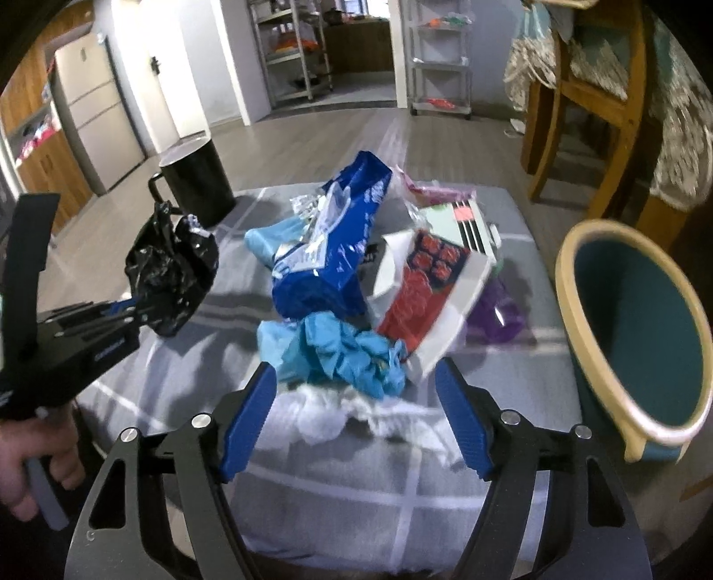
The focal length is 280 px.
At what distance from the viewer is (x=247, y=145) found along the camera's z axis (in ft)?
4.28

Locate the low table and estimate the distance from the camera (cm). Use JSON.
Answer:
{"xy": [312, 499], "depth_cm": 13.5}

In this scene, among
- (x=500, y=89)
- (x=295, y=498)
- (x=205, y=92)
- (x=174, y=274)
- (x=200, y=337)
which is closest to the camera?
(x=295, y=498)

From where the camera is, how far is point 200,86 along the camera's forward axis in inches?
54.91

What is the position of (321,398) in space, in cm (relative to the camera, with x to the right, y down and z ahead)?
(-2.2, 6.2, 15.5)

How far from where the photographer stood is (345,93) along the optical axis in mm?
1891

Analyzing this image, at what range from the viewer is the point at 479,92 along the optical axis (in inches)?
45.05

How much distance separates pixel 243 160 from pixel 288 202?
3.492 ft

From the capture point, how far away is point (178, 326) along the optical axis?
7.99 inches

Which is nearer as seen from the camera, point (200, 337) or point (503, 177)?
point (200, 337)

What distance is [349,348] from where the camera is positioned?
0.512 feet

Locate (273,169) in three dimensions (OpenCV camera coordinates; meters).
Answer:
(-0.341, -0.502, 0.988)

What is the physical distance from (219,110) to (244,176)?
1270 millimetres

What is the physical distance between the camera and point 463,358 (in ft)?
0.61

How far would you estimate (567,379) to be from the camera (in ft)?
0.52

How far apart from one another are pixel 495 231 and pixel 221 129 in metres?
2.33

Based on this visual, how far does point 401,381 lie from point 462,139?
119.9 cm

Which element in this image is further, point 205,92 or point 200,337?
point 205,92
